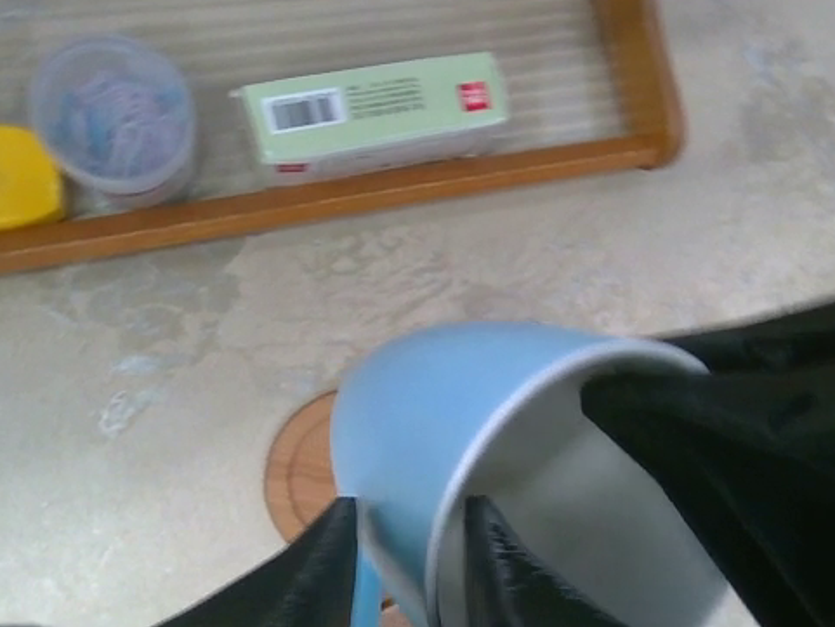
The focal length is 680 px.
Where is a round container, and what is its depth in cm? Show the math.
Location: (111, 105)
Edge pixels: (112, 37), (112, 202)
Size in pixels = 202 - 37 = 165 px
True size: about 6.5 cm
Depth = focal length * true size / size in pixels = 680 * 6.5 / 165 = 26.8 cm
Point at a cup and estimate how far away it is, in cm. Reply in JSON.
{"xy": [459, 412], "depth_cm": 13.4}
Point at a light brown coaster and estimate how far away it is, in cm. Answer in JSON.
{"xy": [299, 490], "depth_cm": 32.2}
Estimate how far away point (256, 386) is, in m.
0.325
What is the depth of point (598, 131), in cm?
38.3
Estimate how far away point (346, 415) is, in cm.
18.3
